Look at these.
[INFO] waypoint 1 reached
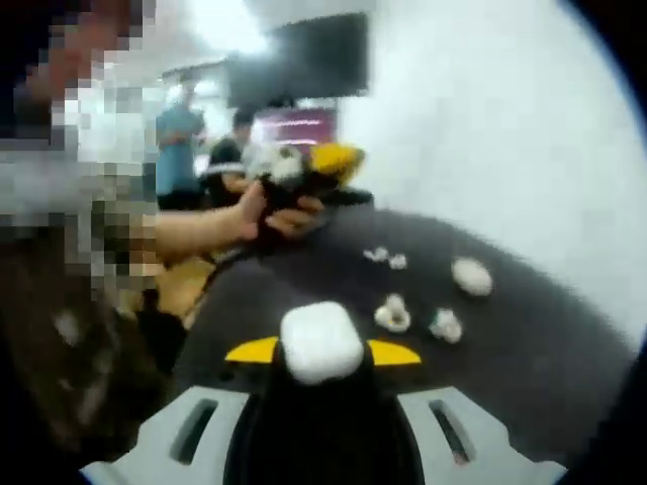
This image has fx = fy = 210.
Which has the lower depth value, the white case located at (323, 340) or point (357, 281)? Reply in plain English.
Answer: Of the two, the white case located at (323, 340) and point (357, 281), the one nearest the camera is the white case located at (323, 340).
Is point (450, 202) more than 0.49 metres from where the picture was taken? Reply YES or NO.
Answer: YES.
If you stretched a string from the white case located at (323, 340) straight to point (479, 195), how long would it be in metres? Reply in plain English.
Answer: The distance separating the white case located at (323, 340) and point (479, 195) is roughly 0.728 metres.
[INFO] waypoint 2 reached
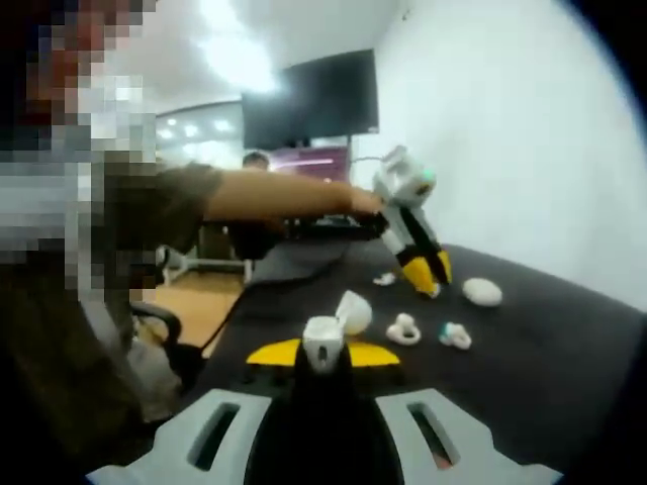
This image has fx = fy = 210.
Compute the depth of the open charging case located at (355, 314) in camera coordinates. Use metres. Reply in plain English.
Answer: The distance from the camera to the open charging case located at (355, 314) comes out to 0.112 metres.
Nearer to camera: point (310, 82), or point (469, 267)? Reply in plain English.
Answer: Of point (310, 82) and point (469, 267), the camera is closer to point (469, 267).
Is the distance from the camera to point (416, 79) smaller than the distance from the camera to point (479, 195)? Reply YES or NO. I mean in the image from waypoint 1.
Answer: NO.
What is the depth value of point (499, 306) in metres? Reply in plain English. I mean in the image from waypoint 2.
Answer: The range from the camera to point (499, 306) is 0.198 metres.
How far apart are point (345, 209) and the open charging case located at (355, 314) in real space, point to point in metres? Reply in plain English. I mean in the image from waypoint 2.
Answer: The estimated distance from the open charging case located at (355, 314) to point (345, 209) is 0.246 metres.
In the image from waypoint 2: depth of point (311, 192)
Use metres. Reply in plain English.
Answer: In camera coordinates, point (311, 192) has a depth of 0.308 metres.
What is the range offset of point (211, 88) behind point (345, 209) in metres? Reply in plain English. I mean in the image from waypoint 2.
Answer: The range offset of point (211, 88) beyond point (345, 209) is 1.574 metres.
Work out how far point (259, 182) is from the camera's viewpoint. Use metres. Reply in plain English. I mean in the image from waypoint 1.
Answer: The range from the camera to point (259, 182) is 0.254 metres.
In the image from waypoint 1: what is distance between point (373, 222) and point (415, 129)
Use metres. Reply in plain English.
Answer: Point (415, 129) lies at a distance from point (373, 222) of about 0.665 metres.
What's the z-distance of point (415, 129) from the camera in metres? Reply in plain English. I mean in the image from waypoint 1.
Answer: Relative to the camera, point (415, 129) sits at a depth of 0.838 metres.
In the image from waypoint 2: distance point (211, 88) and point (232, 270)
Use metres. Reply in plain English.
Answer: A string stretched from point (211, 88) to point (232, 270) would measure 2.329 metres.
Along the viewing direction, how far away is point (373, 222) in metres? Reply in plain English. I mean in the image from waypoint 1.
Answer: From the lens, point (373, 222) is about 0.512 metres away.
